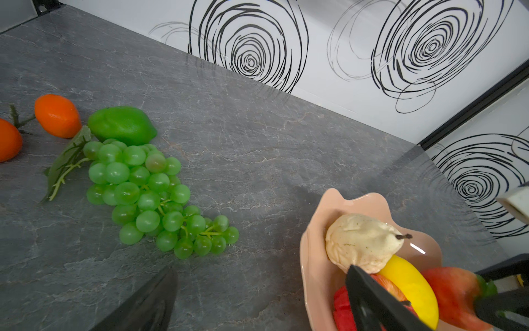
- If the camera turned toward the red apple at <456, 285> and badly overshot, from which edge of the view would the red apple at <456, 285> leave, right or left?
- Left.
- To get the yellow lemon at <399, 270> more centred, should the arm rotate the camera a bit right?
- Yes.
